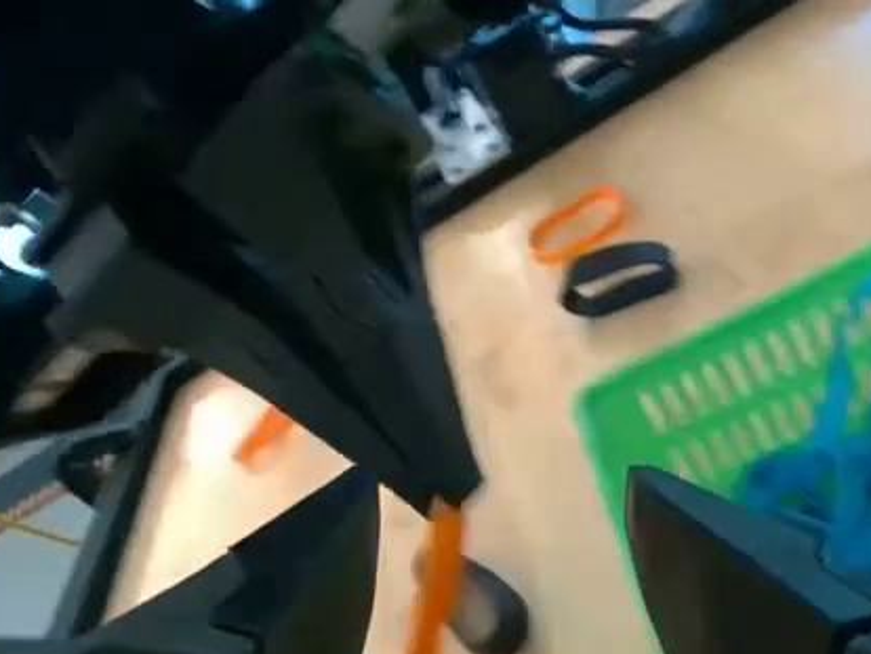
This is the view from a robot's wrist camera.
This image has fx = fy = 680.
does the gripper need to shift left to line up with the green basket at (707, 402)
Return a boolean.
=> false
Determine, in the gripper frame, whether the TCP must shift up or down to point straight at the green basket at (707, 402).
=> down
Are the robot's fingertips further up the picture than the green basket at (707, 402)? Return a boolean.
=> false
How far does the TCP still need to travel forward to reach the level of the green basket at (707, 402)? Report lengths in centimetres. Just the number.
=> 10.7
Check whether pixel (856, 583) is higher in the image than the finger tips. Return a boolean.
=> false
